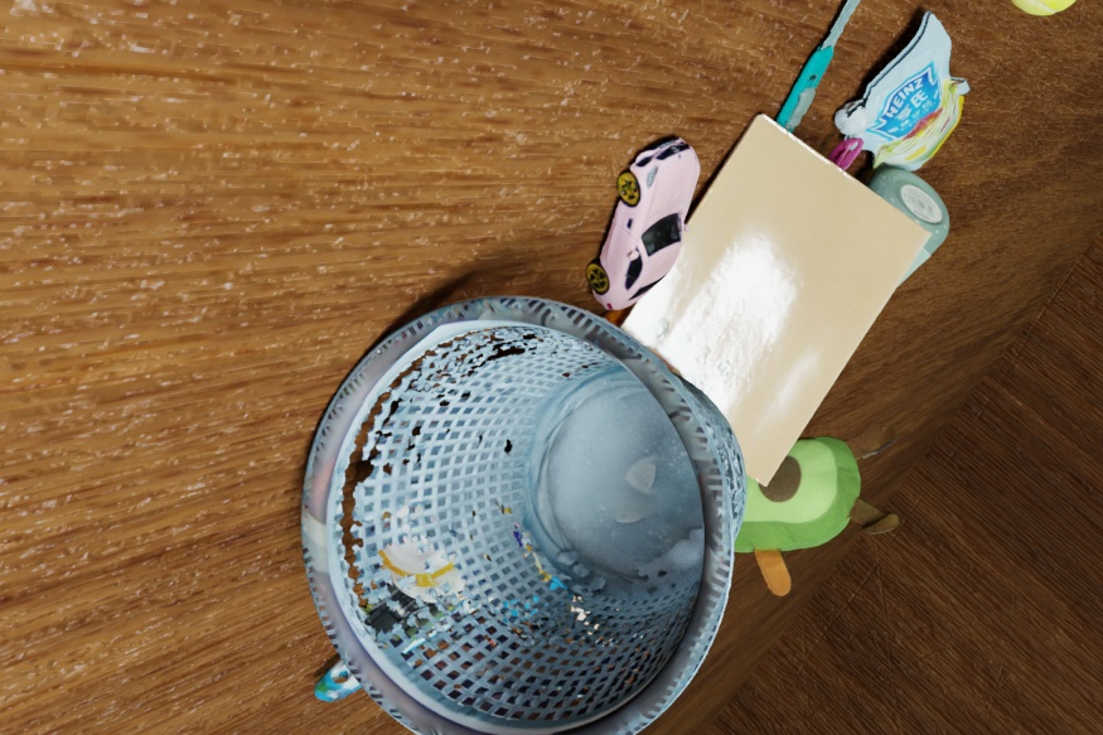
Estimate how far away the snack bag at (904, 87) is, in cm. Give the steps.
Endpoints: (947, 34), (833, 162)
Actual size ≈ 13.7 cm
Apparent size = √((947 − 833)² + (162 − 34)²) = 171 px
Focal length ≈ 1160 px
Depth = focal length × actual size ÷ apparent size = 1160 × 13.7 ÷ 171 = 92.9 cm
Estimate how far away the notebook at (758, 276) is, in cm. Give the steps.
Endpoints: (914, 220), (746, 475)
Actual size ≈ 20.4 cm
Apparent size = √((914 − 746)² + (475 − 220)²) = 305 px
Depth = focal length × actual size ÷ apparent size = 1160 × 20.4 ÷ 305 = 77.6 cm
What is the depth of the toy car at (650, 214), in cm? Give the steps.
Endpoints: (676, 137), (615, 311)
Actual size ≈ 11.2 cm
Apparent size = √((676 − 615)² + (311 − 137)²) = 184 px
Depth = focal length × actual size ÷ apparent size = 1160 × 11.2 ÷ 184 = 70.6 cm
